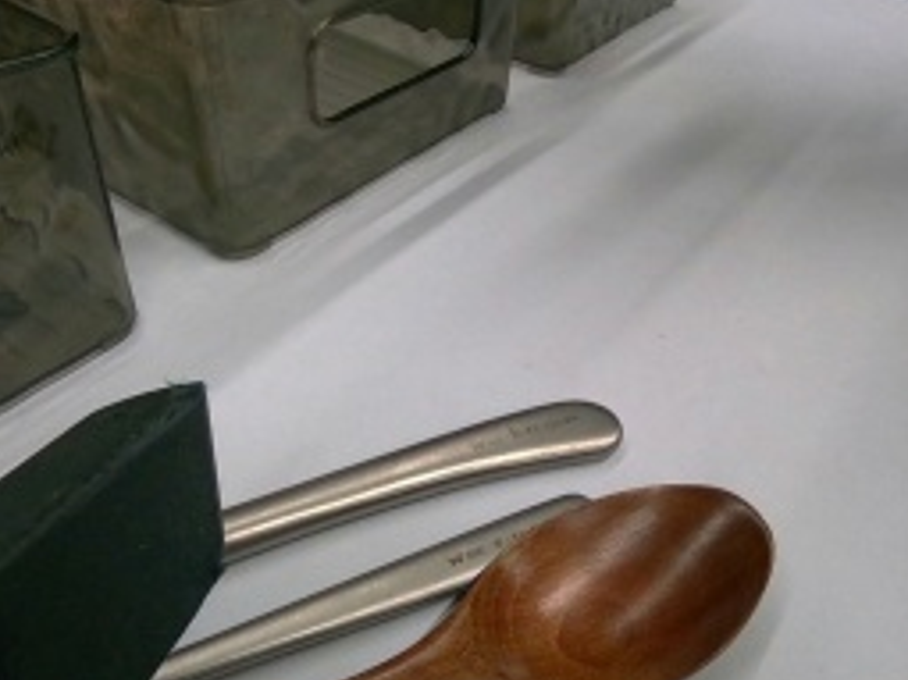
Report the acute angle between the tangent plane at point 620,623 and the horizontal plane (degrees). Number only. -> 19
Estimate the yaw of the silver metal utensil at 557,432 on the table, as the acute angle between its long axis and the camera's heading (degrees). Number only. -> 66
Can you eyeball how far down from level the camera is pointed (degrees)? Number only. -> 43
